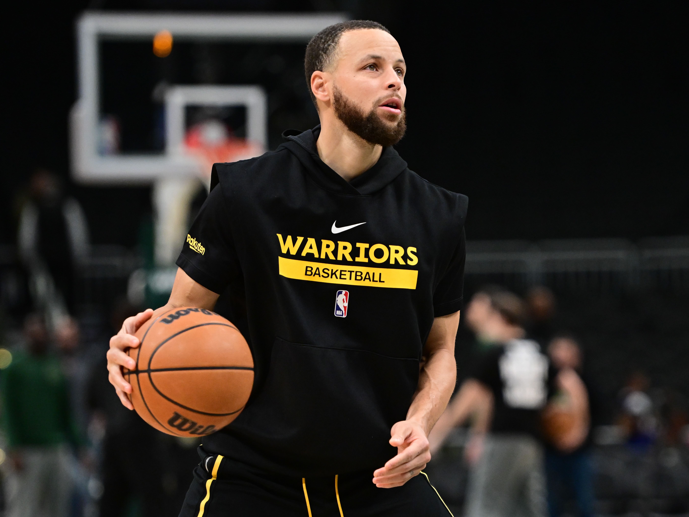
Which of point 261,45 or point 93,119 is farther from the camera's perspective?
point 261,45

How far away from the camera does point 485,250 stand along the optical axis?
3442 cm

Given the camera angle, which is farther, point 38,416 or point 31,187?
point 31,187

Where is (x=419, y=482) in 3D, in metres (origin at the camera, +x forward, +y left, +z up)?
(5.85, -0.23, -0.68)

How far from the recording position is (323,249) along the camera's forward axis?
574cm

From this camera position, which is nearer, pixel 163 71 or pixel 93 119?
pixel 93 119

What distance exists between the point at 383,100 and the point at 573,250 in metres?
28.3

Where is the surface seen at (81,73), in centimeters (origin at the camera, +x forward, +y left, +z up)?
(1748, 240, 168)

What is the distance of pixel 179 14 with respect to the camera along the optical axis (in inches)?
755

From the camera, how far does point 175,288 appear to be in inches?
232

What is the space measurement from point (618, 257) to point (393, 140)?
82.5 feet

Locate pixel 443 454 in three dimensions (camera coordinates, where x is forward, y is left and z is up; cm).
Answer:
(2182, -113, -223)

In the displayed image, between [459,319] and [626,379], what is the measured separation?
21.6 meters

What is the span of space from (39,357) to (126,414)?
10.0ft

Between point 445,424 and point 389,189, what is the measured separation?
10.2 m

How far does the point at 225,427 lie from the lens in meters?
5.85

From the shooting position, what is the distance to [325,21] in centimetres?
1761

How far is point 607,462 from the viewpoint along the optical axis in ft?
67.0

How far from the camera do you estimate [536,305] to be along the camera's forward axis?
1792cm

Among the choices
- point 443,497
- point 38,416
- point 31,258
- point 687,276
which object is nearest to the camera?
point 38,416

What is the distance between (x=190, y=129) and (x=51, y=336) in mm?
2929

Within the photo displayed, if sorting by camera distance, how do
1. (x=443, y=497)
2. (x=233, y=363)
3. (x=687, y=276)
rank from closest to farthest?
(x=233, y=363)
(x=443, y=497)
(x=687, y=276)

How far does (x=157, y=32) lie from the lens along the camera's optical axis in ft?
57.8
